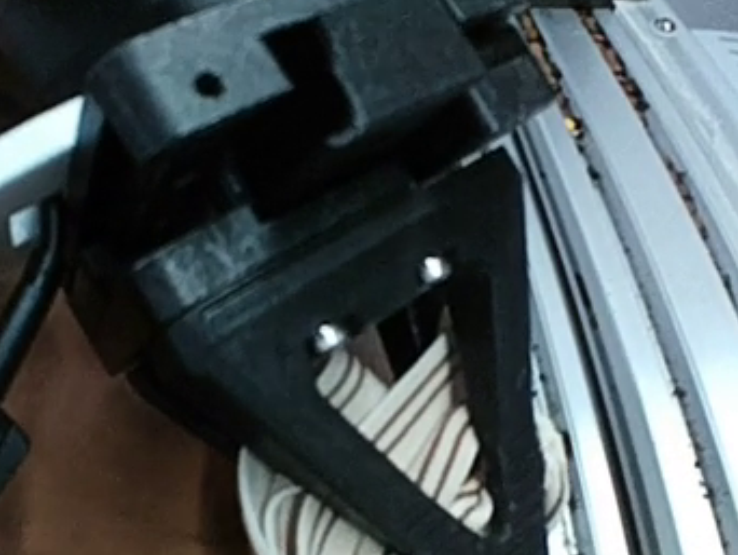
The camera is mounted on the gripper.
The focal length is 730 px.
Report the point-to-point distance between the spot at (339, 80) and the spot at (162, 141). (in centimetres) 2.2 centimetres.
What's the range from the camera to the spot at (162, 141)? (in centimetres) 7.2 centimetres.
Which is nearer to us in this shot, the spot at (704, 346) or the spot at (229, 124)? The spot at (229, 124).
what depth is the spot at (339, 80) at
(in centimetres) 8.2 centimetres.
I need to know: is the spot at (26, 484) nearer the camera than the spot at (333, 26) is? No.
